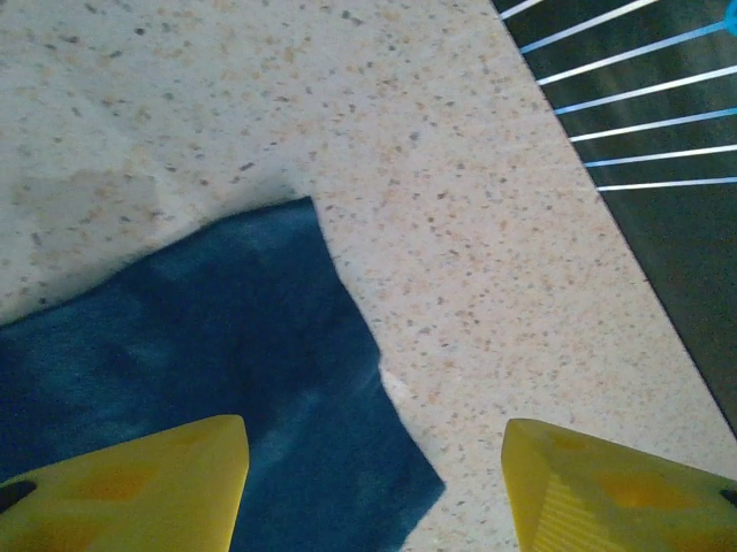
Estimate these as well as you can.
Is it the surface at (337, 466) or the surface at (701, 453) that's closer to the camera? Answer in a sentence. Between the surface at (701, 453) and the surface at (337, 466), the nearer to the camera turns out to be the surface at (337, 466).
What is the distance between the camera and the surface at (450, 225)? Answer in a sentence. Along the camera's viewing axis, the surface at (450, 225) is 20.1 centimetres out.
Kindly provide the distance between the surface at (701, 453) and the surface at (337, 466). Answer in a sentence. The vector from the surface at (701, 453) to the surface at (337, 466) has a length of 34.7 centimetres.
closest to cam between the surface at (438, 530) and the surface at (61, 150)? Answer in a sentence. Between the surface at (438, 530) and the surface at (61, 150), the one that comes first in depth is the surface at (61, 150).
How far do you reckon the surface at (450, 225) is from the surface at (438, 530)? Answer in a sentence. From the surface at (450, 225) to the surface at (438, 530) it is 15.1 centimetres.
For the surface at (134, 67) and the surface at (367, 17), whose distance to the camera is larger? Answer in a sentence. Comparing the surface at (134, 67) with the surface at (367, 17), the object at greater depth is the surface at (367, 17).
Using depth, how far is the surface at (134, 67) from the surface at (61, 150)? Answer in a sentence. distance from the surface at (134, 67) to the surface at (61, 150) is roughly 3.2 centimetres
